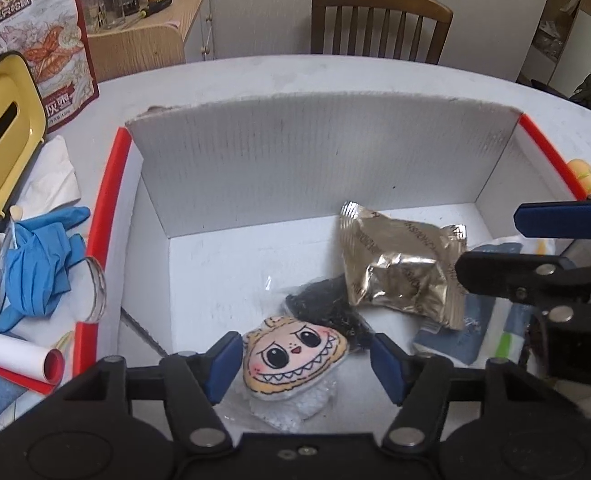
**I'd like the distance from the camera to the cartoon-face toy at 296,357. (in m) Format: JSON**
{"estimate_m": 0.143}

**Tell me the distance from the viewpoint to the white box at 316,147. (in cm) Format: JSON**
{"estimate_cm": 21.2}

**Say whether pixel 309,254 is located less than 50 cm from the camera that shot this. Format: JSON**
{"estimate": true}

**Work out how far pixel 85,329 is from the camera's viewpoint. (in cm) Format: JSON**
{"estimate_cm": 9.9}

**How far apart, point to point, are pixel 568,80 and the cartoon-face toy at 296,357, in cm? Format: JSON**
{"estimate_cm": 287.5}

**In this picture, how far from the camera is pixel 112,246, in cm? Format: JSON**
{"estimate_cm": 13.1}

